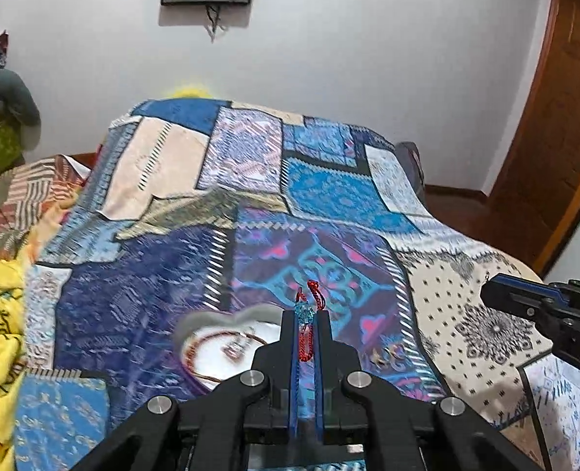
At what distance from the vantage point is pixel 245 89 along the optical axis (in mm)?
1304

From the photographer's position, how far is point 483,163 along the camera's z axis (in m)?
1.844

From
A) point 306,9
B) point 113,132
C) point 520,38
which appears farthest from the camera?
point 520,38

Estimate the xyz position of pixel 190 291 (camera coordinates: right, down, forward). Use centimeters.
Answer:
(-9.6, 5.2, 27.2)

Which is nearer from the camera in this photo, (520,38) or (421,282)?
(421,282)

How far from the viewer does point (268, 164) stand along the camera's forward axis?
632mm

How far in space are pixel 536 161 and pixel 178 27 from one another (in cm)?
221.9

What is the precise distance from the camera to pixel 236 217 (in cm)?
36.9

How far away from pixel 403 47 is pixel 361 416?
5.524ft

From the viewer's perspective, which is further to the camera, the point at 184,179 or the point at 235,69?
the point at 235,69

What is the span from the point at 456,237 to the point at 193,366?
49.4cm

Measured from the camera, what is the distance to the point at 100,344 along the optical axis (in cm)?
22.5

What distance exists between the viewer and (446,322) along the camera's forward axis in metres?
0.304

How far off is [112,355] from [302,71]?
1413 millimetres

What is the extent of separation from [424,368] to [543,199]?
76.50 inches

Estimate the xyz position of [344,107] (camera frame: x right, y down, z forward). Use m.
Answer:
(0.277, -0.671, 1.451)

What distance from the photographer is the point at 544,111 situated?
4.346ft

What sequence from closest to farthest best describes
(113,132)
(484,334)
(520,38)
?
(484,334)
(113,132)
(520,38)

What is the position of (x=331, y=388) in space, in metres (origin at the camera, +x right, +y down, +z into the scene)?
(0.011, 0.042, 0.075)

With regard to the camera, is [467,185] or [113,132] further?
[467,185]

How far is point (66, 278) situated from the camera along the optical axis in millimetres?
285

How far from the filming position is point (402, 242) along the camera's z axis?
1.320 feet

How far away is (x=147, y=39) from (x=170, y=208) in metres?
1.125
